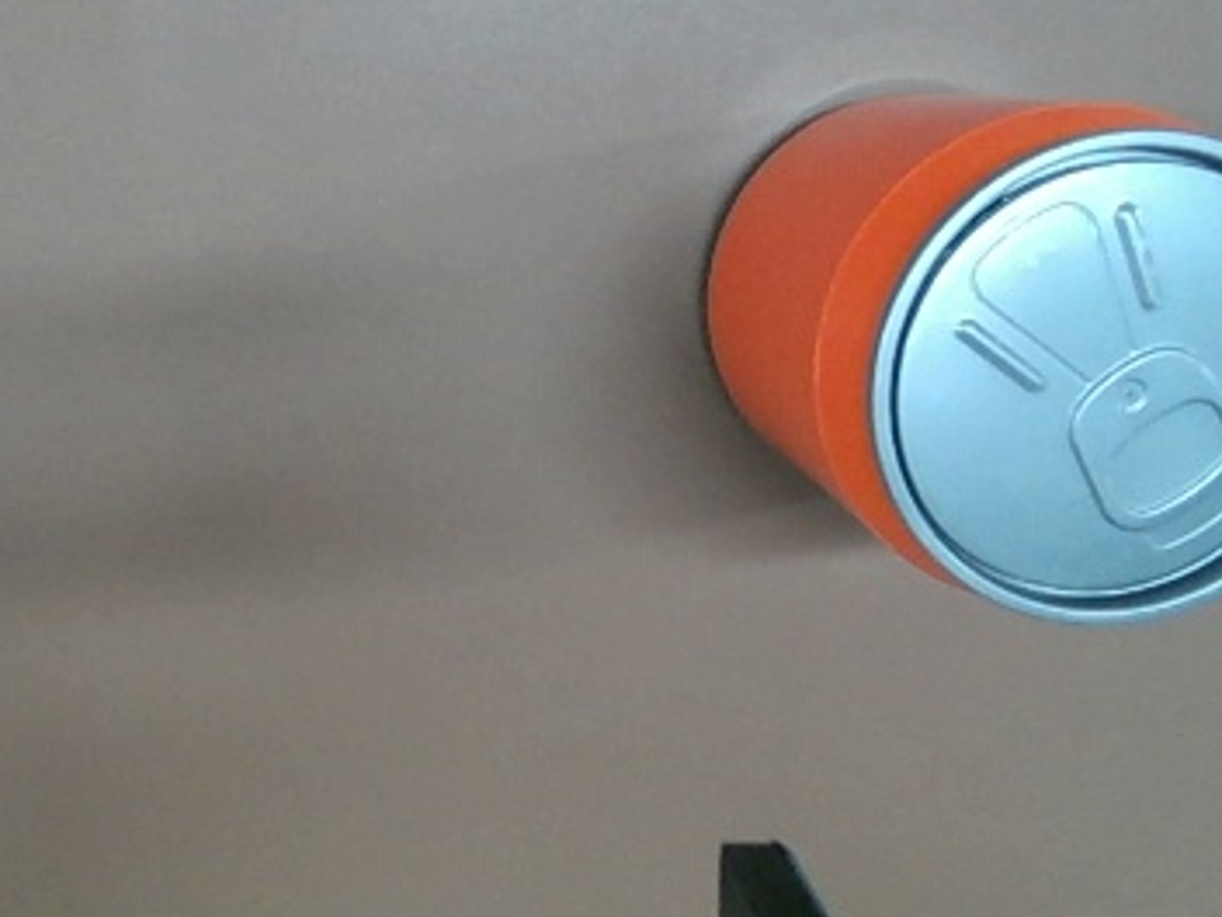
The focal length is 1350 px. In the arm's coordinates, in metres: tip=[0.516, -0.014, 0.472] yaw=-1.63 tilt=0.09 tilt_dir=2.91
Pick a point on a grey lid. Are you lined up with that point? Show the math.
Grey lid: at (1126, 338)
Spot straight below the gripper: (397, 298)
Gap right in the picture ≈ 0.240 m
Gap up in the picture ≈ 0.014 m, after correcting for the viewing angle (in raw pixels, the point is below the landing spot)
Picture right, in the arm's axes = (cos(yaw), sin(yaw)) = (cos(-1.63), sin(-1.63)) = (-0.059, -0.998)
Picture up, in the arm's axes = (-sin(yaw), cos(yaw)) = (0.998, -0.059)
Move = gap right × picture right + gap up × picture up = 0.240 × (-0.059, -0.998) + 0.014 × (0.998, -0.059) = (0.000, -0.240) m
Target = tip + move = (0.516, -0.014) + (0.000, -0.240) = (0.516, -0.254) m
Length of the move = √(0.000² + (-0.240)²) = 0.240 m
Lined up (within 0.02 m)? 0.240 ≥ 0.02, so no
